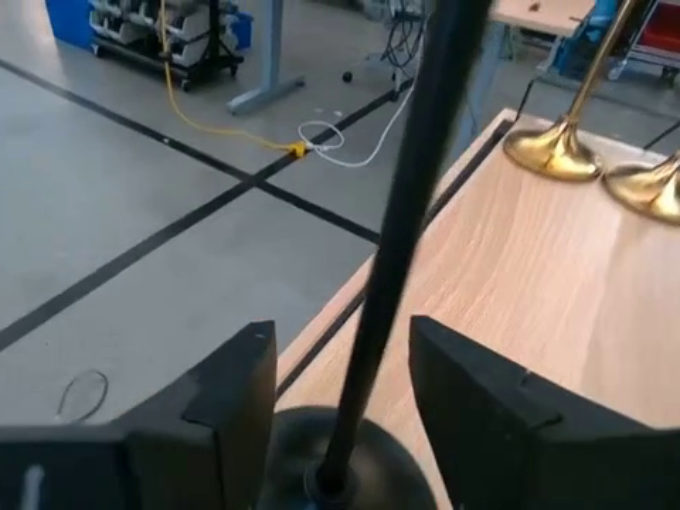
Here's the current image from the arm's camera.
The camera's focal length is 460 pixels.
Q1. Now find how far the black candle stick holder near <415, 213> is from the point at <9, 486>. No need to be exact.
A1. 5 cm

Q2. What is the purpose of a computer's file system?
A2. A file system organises how data is stored on and retrieved from a storage device.

Q3. Camera distance of the point at <489, 369>? No need to be exact.
A3. 8 cm

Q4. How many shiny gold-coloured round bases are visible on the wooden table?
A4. There are two shiny gold-coloured round bases visible on the wooden table.

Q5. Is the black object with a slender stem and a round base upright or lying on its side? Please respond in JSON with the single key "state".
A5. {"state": "upright"}

Q6. Pick the farther one: the point at <9, 486> or the point at <282, 153>.
A6. The point at <282, 153>

Q7. If I'm looking through this camera, how far away is the black candle stick holder near <415, 213>? No need to be exact.
A7. 6 cm

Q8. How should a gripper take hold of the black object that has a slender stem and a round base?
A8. The gripper should close gently around the stem and lift slowly, keeping the base level so that the object does not tip.

